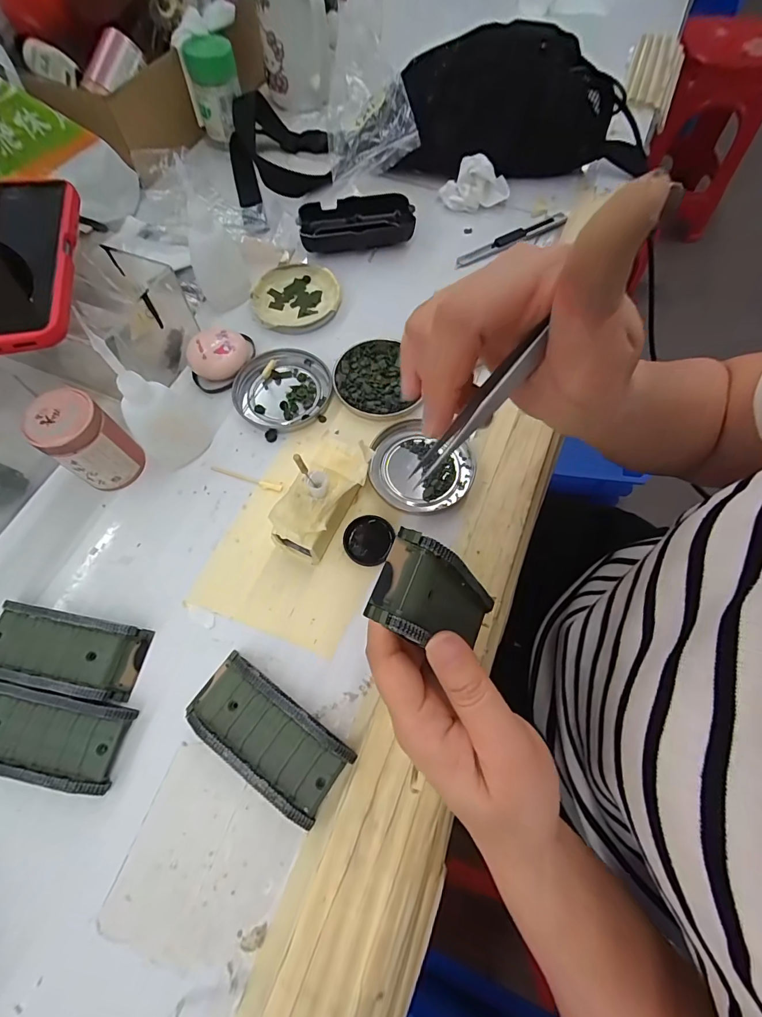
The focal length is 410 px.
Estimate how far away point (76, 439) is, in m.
0.267
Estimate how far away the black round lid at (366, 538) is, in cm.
29.2
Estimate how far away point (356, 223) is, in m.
0.392
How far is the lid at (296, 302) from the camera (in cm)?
38.3
